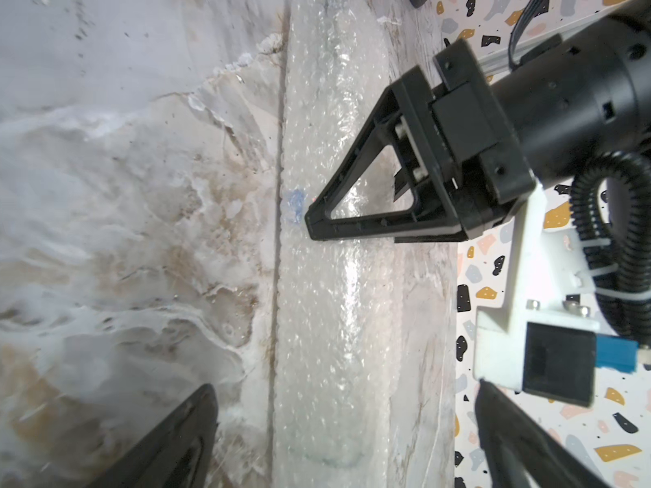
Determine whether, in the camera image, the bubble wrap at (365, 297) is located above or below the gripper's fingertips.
above
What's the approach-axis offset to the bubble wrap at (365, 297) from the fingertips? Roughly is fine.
0.07 m
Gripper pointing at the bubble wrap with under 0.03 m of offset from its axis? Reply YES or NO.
YES
